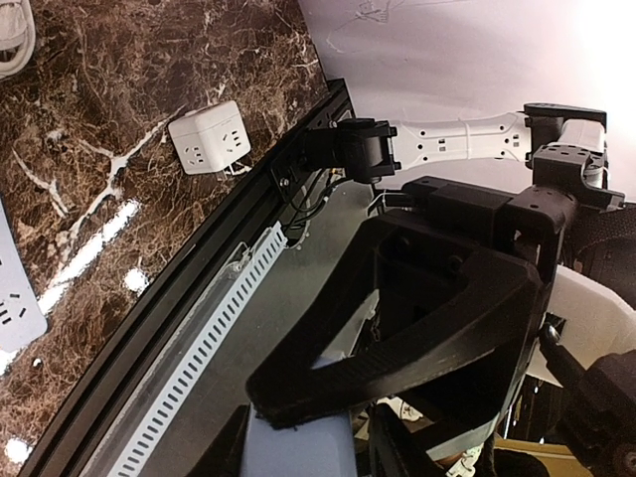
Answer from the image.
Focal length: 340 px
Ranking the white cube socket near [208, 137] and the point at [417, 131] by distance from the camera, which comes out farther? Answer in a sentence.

From the camera's viewpoint, the farther of the white cube socket near [208, 137] and the point at [417, 131] is the point at [417, 131].

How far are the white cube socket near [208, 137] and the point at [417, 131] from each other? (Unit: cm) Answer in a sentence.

The segment joining the white cube socket near [208, 137] and the point at [417, 131] has a length of 26.2 cm.

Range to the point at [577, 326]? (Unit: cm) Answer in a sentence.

The distance from the camera to the point at [577, 326] is 9.4 cm.

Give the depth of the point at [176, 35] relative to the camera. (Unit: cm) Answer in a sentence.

The camera sees the point at [176, 35] at a depth of 29.9 cm.

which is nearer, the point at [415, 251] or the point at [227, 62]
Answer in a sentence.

Looking at the point at [415, 251] and the point at [227, 62], the camera sits closer to the point at [415, 251].

